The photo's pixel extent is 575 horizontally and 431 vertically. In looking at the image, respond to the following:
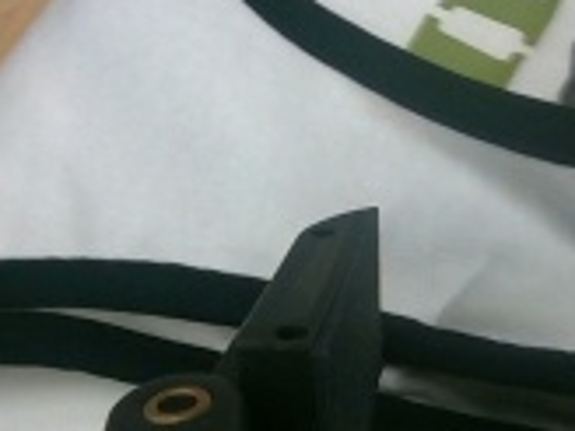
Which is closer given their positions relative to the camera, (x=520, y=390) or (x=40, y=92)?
(x=520, y=390)

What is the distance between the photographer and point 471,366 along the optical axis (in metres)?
0.10

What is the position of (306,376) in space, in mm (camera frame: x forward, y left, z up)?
(69, -2, -14)

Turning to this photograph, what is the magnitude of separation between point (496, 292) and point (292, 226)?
3.9cm

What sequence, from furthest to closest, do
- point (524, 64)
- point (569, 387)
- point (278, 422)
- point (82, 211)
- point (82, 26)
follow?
point (82, 26)
point (82, 211)
point (524, 64)
point (569, 387)
point (278, 422)

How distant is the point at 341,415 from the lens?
75mm

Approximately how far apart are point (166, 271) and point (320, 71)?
49mm

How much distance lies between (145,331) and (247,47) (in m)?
0.06

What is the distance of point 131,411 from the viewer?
6.9 cm

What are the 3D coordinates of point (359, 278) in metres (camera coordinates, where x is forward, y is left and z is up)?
(0.089, -0.009, -0.007)

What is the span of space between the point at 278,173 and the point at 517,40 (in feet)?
0.16

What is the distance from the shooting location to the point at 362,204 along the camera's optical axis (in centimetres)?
13.3

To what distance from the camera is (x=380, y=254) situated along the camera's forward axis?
128 mm

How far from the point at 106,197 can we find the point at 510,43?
7.9 centimetres

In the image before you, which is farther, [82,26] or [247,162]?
[82,26]

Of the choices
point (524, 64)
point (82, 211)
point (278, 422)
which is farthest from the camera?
point (82, 211)

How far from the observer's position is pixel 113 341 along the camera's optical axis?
13.6 centimetres

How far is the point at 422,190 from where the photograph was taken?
12.9 cm

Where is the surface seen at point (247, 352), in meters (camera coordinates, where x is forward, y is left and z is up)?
(0.071, 0.003, -0.012)

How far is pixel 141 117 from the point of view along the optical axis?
6.19 inches

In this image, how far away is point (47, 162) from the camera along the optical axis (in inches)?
6.25

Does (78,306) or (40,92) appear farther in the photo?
(40,92)
